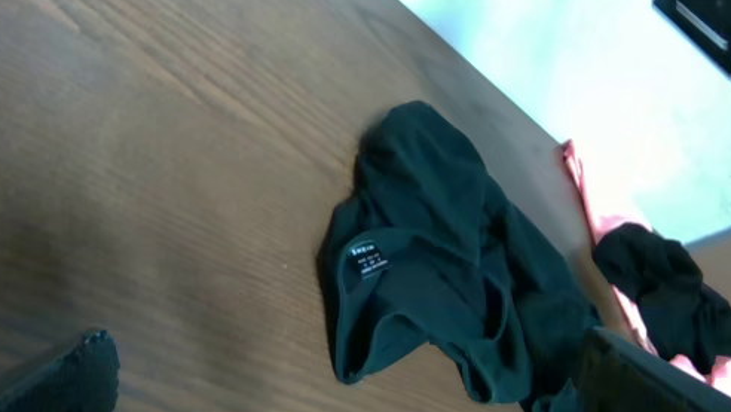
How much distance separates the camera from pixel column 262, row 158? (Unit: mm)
Its depth is about 301 millimeters.
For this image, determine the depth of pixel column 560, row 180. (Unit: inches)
It's about 28 inches away.
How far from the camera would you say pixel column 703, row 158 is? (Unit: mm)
845 millimeters from the camera.
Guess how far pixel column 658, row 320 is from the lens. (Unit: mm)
Pixel column 658, row 320 sits about 649 millimeters away.
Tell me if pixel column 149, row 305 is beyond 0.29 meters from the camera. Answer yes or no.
No
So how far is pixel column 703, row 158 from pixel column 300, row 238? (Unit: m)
approx 0.83 meters
